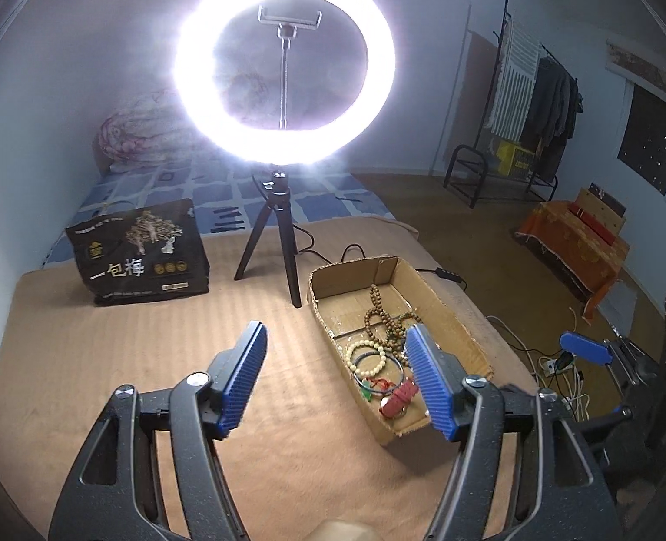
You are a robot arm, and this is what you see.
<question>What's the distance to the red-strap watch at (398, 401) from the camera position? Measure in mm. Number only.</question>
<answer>258</answer>
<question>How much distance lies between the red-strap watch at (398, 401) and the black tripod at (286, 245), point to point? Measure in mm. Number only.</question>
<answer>262</answer>
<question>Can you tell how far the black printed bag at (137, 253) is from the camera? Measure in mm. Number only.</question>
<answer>339</answer>
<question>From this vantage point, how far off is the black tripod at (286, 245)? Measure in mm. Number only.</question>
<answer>392</answer>
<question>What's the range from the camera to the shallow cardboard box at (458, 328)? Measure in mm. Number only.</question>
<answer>350</answer>
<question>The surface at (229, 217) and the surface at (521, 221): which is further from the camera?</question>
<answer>surface at (521, 221)</answer>
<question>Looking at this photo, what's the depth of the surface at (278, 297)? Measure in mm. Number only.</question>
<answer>432</answer>
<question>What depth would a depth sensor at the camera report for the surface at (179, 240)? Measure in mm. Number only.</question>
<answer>355</answer>
